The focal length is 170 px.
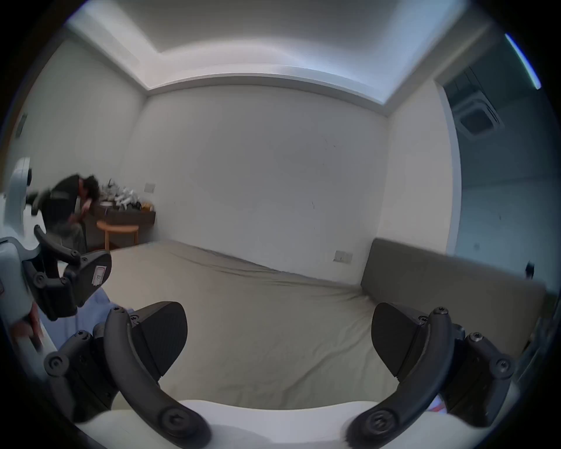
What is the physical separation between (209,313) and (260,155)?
4.344 ft

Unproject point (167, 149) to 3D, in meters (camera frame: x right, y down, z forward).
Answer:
(-1.282, -0.850, 1.464)

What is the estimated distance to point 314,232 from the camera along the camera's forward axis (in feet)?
4.801

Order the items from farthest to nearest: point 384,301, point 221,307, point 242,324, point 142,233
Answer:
1. point 142,233
2. point 384,301
3. point 221,307
4. point 242,324

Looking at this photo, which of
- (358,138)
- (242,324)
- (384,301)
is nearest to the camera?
(242,324)

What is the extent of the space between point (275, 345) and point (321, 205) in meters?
1.176

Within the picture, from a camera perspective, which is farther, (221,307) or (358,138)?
(358,138)

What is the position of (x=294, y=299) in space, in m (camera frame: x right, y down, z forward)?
(0.092, 0.484, 0.997)

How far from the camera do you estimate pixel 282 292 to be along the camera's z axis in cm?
106.1

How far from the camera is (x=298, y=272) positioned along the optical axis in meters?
1.481

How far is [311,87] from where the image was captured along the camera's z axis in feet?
4.326

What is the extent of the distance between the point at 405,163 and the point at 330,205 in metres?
0.798

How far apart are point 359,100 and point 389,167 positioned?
79.5 cm

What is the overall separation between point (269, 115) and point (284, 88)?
41.1 cm

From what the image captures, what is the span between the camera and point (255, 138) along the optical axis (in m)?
1.436

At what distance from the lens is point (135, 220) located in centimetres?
121.6

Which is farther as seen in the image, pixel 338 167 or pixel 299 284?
pixel 338 167

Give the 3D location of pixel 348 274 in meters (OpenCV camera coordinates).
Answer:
(0.655, 0.477, 1.465)

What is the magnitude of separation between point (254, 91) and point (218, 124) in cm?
54.8

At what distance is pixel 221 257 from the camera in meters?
1.407

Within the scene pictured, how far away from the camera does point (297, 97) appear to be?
1400 millimetres

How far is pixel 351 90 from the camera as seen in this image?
1.242 metres
